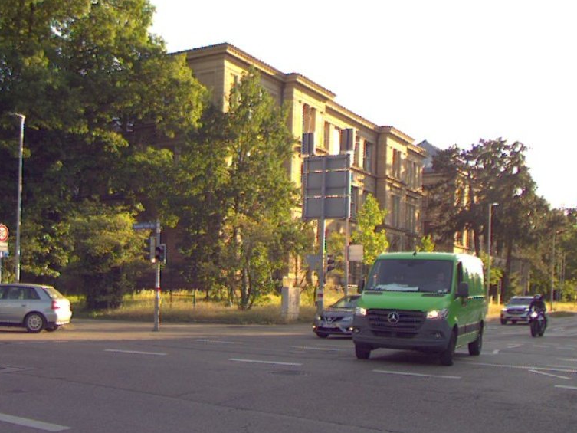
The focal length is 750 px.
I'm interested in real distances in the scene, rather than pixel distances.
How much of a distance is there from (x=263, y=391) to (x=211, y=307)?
2232 cm

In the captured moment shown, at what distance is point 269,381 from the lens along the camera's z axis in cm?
1113

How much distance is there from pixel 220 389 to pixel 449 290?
751 cm

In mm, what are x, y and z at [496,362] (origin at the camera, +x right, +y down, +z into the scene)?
(3986, 2773, 15460)

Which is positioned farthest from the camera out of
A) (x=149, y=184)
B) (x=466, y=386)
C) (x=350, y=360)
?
(x=149, y=184)

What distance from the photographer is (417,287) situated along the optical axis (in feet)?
52.9

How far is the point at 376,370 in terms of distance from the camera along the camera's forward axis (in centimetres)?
1295

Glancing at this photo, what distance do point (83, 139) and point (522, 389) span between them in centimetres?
3853

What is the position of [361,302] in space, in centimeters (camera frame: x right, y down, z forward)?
(145, 171, 1588)

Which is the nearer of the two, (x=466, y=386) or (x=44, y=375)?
(x=44, y=375)

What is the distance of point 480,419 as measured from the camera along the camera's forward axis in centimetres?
877

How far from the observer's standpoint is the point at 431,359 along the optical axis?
15731 millimetres

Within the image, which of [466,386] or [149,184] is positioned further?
[149,184]

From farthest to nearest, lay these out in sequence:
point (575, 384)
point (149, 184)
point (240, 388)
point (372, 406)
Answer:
1. point (149, 184)
2. point (575, 384)
3. point (240, 388)
4. point (372, 406)

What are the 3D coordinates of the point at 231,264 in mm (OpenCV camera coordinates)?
(-2951, 2328, 38813)

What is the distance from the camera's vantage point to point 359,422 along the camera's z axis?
26.8 feet

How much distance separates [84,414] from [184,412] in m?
1.10

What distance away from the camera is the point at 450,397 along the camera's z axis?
10.3m

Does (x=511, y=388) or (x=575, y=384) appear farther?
(x=575, y=384)

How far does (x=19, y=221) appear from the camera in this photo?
3770 cm

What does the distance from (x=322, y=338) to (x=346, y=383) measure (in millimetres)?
10049

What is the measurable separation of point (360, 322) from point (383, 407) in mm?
6540

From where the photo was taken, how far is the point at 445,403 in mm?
9841
